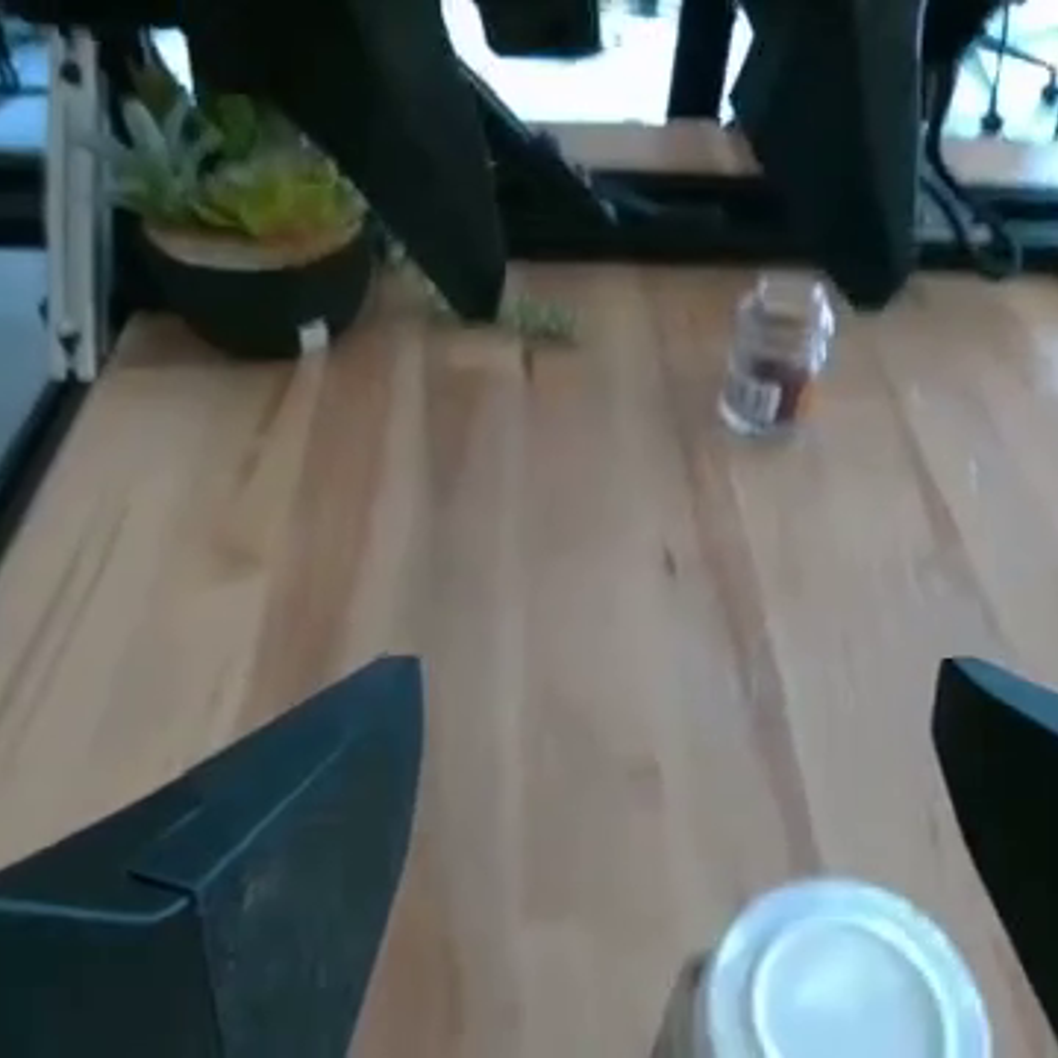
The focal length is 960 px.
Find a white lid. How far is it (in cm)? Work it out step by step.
Position in the image: (841, 983)
Endpoints: (709, 968), (965, 968)
Apparent size = 965 - 709 = 256 px
Real size ≈ 4.2 cm
Distance = focal length * real size / apparent size = 960 * 4.2 / 256 = 15.8 cm
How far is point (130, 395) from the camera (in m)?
0.41
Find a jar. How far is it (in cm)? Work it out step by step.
Position in the image: (789, 321)
Endpoints: (763, 434), (793, 278)
Apparent size = sqrt((793 - 763)^2 + (434 - 278)^2) = 159 px
Real size ≈ 6.6 cm
Distance = focal length * real size / apparent size = 960 * 6.6 / 159 = 39.8 cm
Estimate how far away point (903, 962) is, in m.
0.15
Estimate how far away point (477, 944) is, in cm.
25.7
